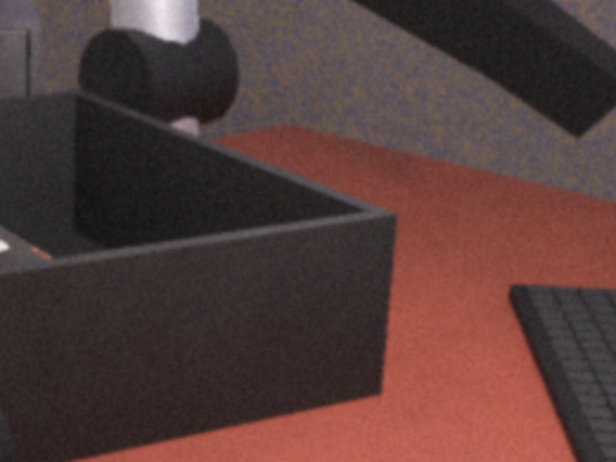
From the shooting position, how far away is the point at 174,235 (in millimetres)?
1164

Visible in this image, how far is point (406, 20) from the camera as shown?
9.61 inches

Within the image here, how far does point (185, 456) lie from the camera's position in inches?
35.29

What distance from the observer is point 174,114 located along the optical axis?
1290 millimetres

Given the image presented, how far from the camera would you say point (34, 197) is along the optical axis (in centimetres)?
126.2
